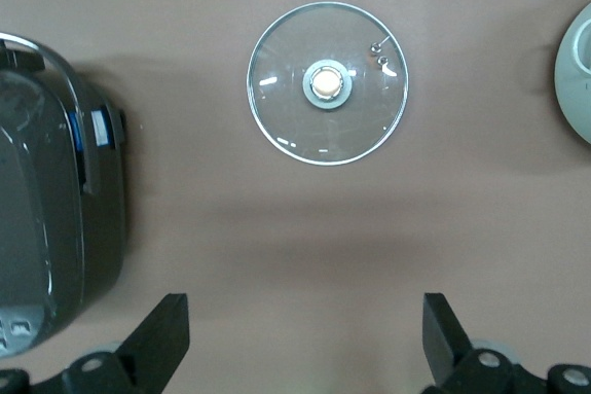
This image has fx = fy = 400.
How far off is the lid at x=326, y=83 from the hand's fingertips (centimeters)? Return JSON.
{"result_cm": 40.5}
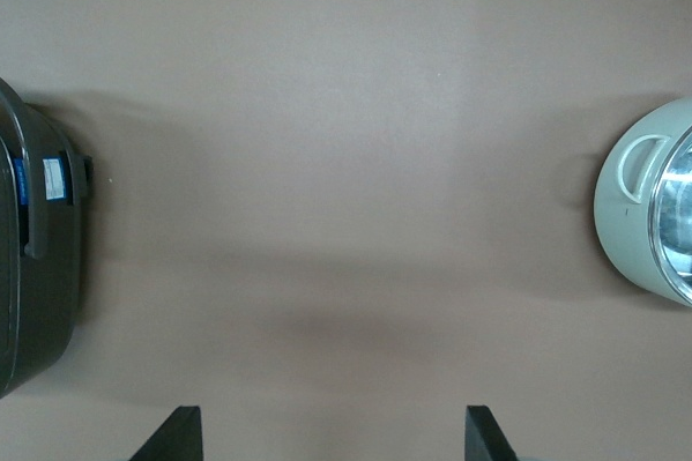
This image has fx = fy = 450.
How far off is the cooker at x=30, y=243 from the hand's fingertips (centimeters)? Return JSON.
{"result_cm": 44.2}
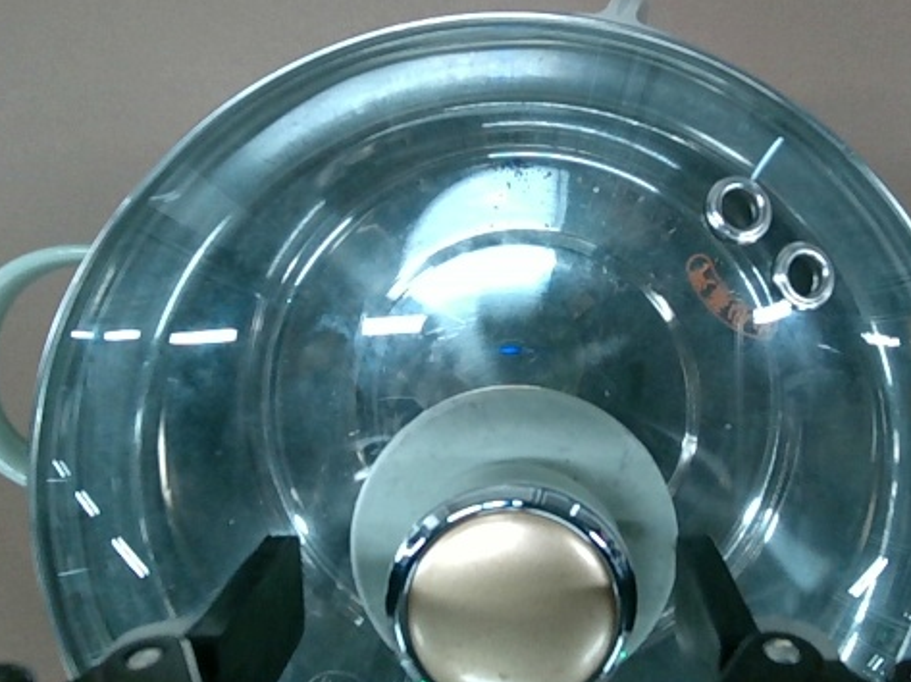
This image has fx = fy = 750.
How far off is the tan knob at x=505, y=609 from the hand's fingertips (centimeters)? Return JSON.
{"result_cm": 3.6}
